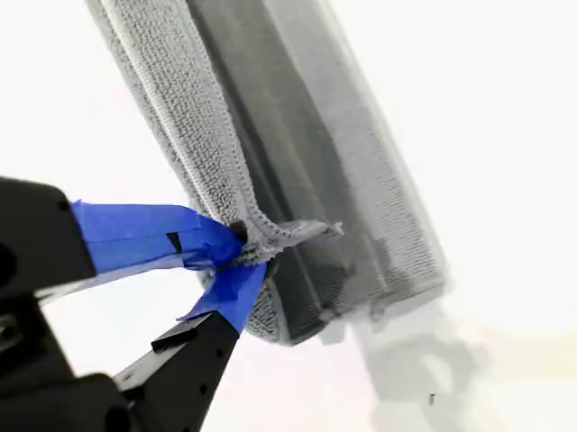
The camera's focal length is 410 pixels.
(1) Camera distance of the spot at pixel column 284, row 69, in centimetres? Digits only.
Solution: 16.8
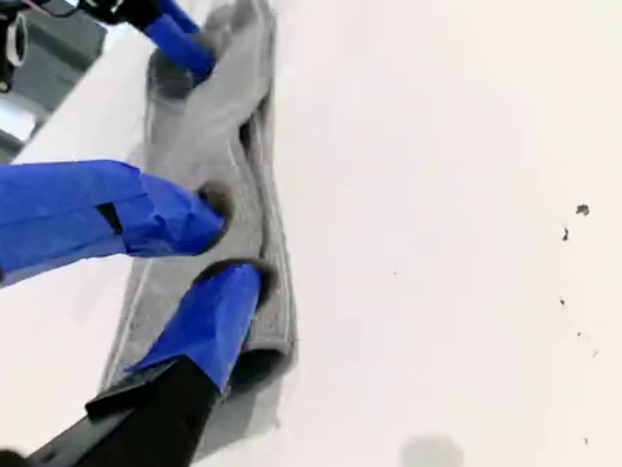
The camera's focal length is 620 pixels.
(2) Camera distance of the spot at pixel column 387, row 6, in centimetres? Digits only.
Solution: 34.9
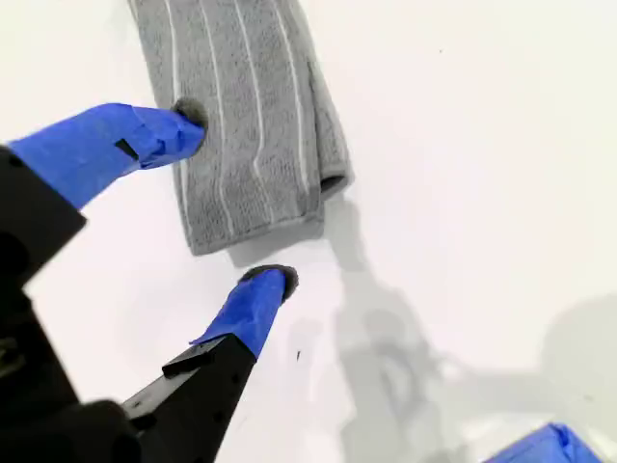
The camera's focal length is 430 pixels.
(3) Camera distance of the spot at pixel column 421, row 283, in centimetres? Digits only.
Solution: 17.6
